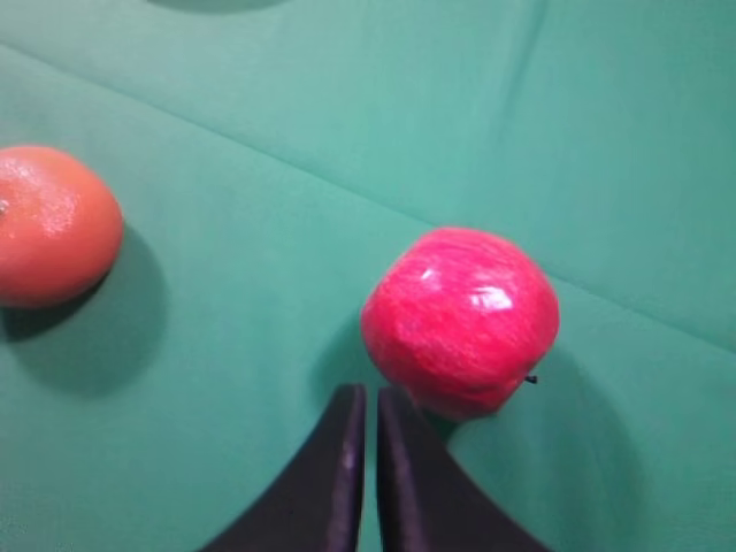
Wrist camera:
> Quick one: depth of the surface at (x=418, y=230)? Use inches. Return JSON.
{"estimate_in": 11.7}
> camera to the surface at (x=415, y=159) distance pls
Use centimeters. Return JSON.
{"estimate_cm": 30.7}
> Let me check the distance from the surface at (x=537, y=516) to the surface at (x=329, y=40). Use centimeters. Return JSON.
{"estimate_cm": 27.2}
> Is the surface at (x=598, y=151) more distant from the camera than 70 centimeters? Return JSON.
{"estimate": false}
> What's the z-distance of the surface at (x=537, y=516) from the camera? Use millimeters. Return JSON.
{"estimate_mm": 258}
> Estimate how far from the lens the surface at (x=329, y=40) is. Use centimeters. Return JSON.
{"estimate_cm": 32.8}
